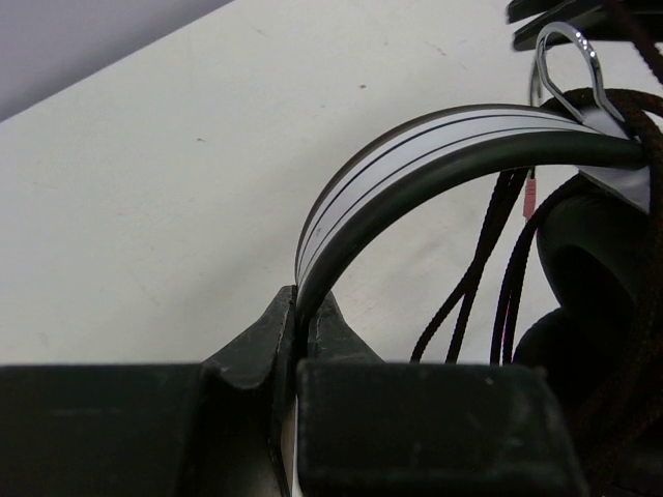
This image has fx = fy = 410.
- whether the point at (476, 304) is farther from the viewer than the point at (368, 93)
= nope
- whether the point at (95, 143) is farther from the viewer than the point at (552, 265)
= yep
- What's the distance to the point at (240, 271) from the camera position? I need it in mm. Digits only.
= 429
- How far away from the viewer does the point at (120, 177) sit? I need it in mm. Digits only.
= 469
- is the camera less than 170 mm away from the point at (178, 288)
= nope
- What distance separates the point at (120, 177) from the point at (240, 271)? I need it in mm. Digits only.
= 187
